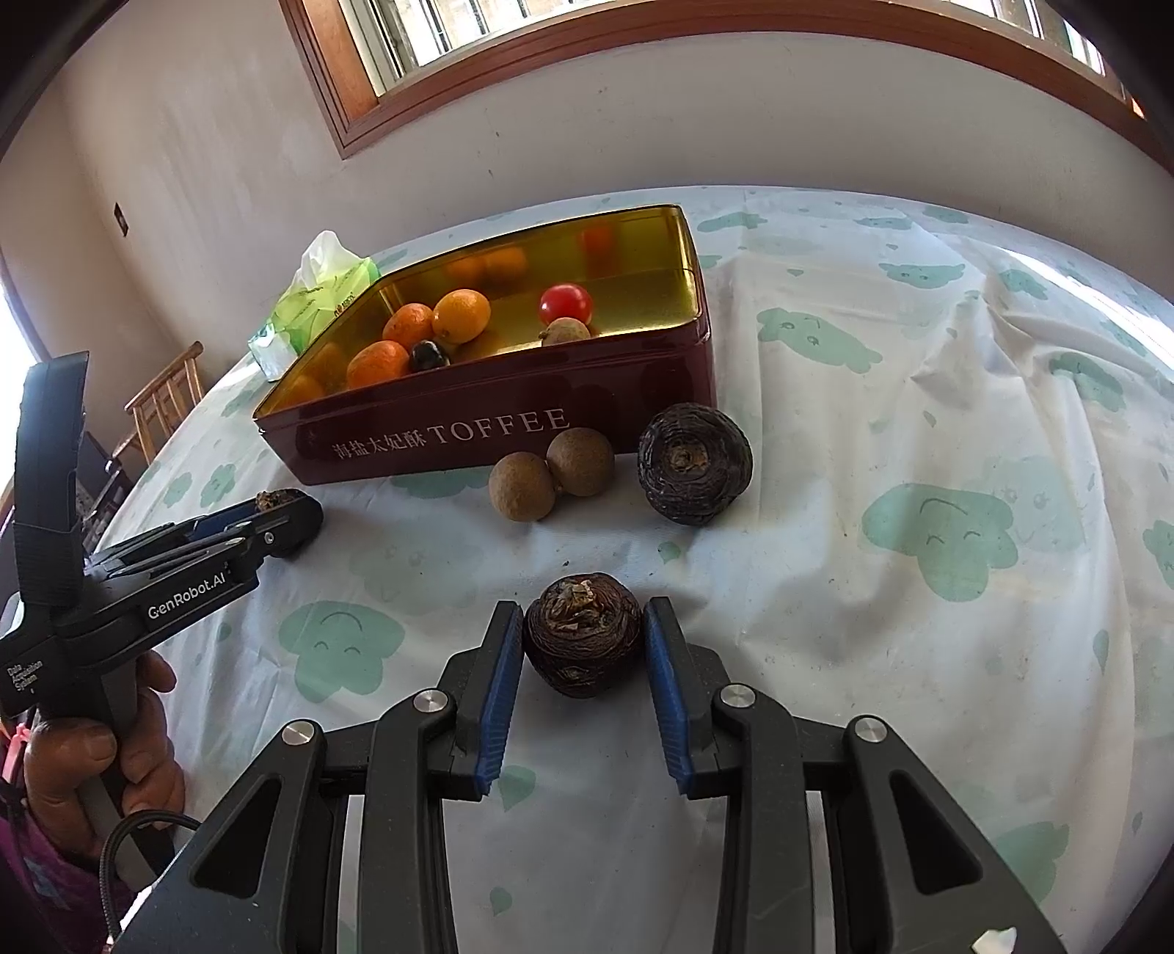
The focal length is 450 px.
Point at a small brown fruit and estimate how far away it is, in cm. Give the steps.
Position in the image: (519, 478)
Opposite edges: (515, 453), (527, 521)
Size in pixels = √((527 − 515)² + (521 − 453)²) = 69 px
Actual size ≈ 2.4 cm
Distance from the camera = focal length × actual size / size in pixels = 450 × 2.4 / 69 = 15.7 cm
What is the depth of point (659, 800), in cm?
9.4
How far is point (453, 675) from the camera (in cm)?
8.6
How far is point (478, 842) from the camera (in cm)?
9.4
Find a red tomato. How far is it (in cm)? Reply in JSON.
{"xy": [560, 299], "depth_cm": 23.2}
